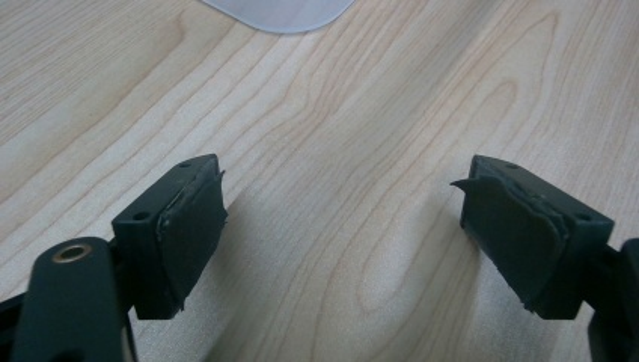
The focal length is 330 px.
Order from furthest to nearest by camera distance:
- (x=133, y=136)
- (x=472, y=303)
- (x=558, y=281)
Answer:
1. (x=133, y=136)
2. (x=472, y=303)
3. (x=558, y=281)

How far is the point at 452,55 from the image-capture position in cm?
13.4

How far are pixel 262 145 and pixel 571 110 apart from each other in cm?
11.7

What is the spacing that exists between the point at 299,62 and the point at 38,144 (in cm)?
9.9

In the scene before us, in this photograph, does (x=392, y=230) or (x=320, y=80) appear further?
(x=320, y=80)

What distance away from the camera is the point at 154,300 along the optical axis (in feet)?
0.212

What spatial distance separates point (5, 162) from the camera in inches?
4.37

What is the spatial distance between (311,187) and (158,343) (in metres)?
0.062

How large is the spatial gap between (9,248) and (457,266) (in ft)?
0.447

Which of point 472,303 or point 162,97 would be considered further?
point 162,97

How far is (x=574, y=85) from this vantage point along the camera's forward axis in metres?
0.128

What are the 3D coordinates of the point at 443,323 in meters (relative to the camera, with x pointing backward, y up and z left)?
(-0.092, -0.040, -0.035)

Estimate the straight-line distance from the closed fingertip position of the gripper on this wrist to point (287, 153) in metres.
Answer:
0.024

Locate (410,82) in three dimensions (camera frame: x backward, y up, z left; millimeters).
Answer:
(-127, 39, -36)

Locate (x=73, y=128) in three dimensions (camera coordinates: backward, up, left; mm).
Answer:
(-117, 19, 89)

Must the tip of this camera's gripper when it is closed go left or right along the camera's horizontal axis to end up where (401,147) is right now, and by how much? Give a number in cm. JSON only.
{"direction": "right", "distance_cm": 1.9}

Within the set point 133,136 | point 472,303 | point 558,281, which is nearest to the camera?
point 558,281

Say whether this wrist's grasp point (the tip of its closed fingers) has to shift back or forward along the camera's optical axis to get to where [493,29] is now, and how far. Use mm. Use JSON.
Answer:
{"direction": "forward", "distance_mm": 29}

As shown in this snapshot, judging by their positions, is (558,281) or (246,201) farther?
(246,201)

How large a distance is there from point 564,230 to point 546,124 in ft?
0.239

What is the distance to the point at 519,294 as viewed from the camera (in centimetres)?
7.6

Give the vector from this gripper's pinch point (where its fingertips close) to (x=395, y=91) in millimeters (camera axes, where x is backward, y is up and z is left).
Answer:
(-14, 36, -19)

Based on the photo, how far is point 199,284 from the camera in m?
0.096

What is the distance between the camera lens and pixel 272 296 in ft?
0.309

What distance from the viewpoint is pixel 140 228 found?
60 millimetres

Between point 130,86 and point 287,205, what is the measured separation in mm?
79

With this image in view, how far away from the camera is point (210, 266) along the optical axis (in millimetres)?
98
